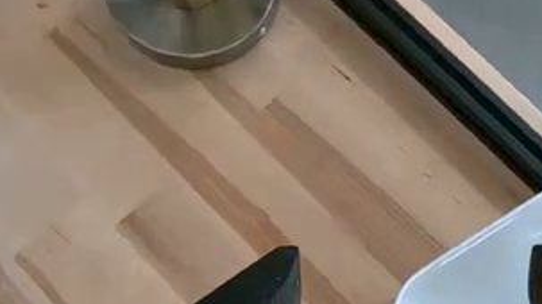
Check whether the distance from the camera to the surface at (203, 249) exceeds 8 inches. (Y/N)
Y
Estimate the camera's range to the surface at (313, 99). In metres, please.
0.35 metres or so.
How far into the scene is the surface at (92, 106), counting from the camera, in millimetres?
The depth is 346 millimetres.
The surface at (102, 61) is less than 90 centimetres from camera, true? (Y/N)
Y
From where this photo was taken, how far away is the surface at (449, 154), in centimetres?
About 33 centimetres.
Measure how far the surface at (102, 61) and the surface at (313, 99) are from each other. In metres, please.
The distance is about 0.12 metres.
